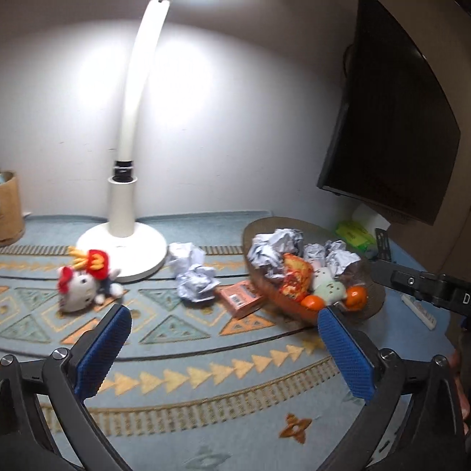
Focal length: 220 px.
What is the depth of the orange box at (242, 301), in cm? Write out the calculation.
Physical size ~ 5.1 cm
Opposite edges: (231, 285), (251, 313)
Size in the image = sqrt((251 - 231)**2 + (313 - 285)**2) = 34 px
Distance = focal length * physical size / size in the image = 220 * 5.1 / 34 = 33.0 cm
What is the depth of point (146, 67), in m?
0.231
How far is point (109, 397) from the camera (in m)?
0.161
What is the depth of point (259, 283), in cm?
29.4
